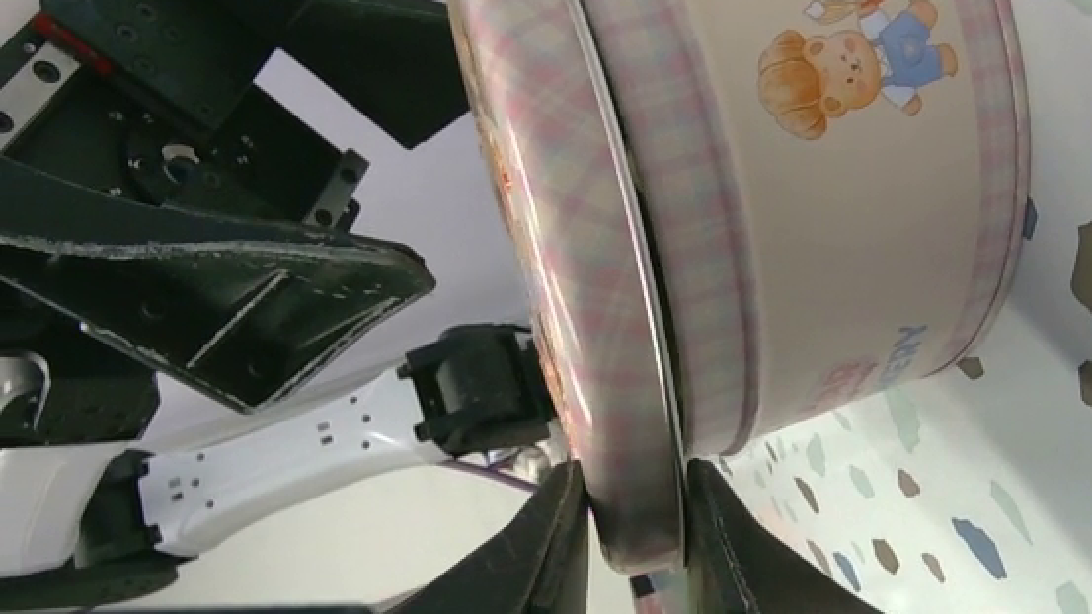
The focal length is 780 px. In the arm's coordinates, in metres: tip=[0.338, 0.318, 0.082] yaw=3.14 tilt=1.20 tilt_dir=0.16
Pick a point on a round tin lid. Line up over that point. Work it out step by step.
Round tin lid: pixel (542, 103)
Spot straight below the gripper: (839, 403)
Gap right in the picture ≈ -0.027 m
Gap up in the picture ≈ 0.067 m
Picture right, in the arm's axes = (cos(yaw), sin(yaw)) = (cos(3.14), sin(3.14)) = (-1.000, 0.002)
Picture up, in the arm's axes = (-sin(yaw), cos(yaw)) = (-0.002, -1.000)
Move = gap right * picture right + gap up * picture up = -0.027 * (-1.000, 0.002) + 0.067 * (-0.002, -1.000) = (0.027, -0.067) m
New position = tip + move = (0.338, 0.318) + (0.027, -0.067) = (0.365, 0.251) m
Length of the move = sqrt(0.027^2 + (-0.067)^2) = 0.072 m
Lined up to begin with (within 0.02 m)? 0.072 >= 0.02, so no
